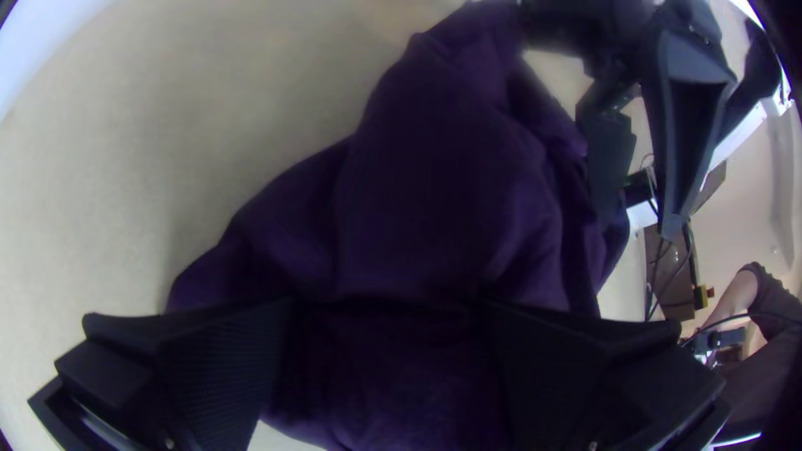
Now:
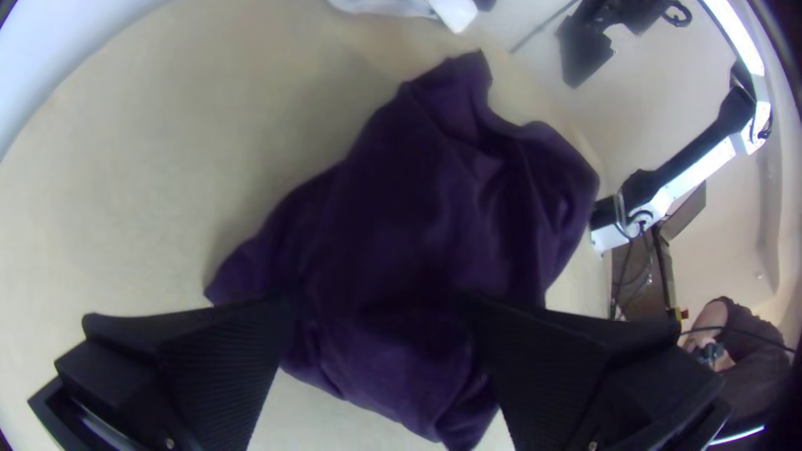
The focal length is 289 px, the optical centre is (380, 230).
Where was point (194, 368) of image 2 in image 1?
on the gripper
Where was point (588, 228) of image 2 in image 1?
[628, 204]
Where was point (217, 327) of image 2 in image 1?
on the gripper
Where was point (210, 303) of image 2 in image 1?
hidden
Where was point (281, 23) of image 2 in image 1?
out of view
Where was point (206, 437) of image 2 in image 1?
on the gripper
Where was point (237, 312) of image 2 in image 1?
on the gripper
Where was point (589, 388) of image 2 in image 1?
on the gripper
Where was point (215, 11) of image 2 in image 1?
out of view
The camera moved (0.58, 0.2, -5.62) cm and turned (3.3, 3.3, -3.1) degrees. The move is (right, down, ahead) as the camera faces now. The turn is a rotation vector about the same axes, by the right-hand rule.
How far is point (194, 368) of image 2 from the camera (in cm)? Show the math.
Same point in image 1: it moves with the camera, so can't triangulate
Estimated depth ≈ 4.7 cm
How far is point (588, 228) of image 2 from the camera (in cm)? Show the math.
Same point in image 1: (628, 204)
Lens distortion: too large to triangulate
Estimated depth ≈ 38.4 cm
